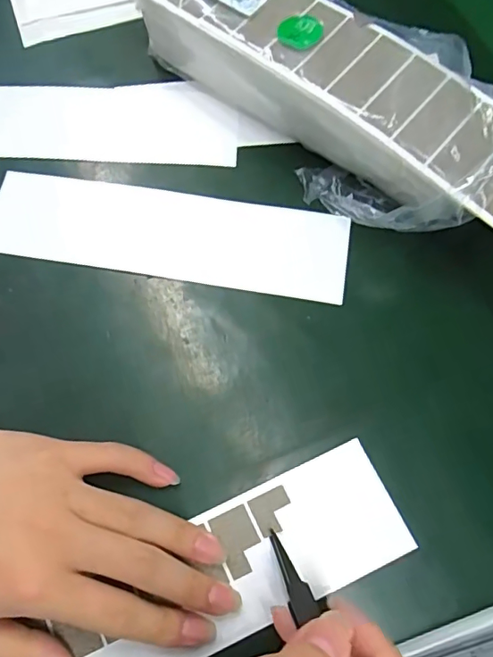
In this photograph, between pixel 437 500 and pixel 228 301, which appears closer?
pixel 437 500

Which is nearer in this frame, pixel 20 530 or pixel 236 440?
pixel 20 530

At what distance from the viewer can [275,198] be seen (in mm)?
316

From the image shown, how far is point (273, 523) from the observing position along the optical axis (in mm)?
247

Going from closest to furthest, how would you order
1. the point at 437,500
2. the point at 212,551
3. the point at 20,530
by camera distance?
1. the point at 20,530
2. the point at 212,551
3. the point at 437,500

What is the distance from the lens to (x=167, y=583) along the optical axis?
21.6cm

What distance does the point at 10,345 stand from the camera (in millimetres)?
276

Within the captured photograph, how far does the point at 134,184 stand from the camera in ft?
1.03

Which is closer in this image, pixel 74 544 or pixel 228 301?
pixel 74 544

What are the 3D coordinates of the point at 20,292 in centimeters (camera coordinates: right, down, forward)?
(-13.3, -2.1, 28.4)

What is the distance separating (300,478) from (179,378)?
0.270 ft

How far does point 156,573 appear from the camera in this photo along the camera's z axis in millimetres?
216

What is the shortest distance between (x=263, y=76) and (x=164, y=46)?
0.09 m

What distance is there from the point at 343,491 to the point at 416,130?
0.612 ft

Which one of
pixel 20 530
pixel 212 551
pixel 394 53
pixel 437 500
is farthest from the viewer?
pixel 394 53

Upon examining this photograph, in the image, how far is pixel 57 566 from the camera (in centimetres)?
20.2

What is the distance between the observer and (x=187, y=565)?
0.23 m

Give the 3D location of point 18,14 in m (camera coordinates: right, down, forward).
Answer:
(-0.165, -0.224, 0.357)

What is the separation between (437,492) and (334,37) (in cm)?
24.8

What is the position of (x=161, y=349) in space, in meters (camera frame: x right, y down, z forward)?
(-0.049, 0.012, 0.279)

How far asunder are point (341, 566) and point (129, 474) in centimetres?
11.1

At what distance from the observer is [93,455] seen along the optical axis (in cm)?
23.7

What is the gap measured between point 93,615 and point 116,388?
112 mm
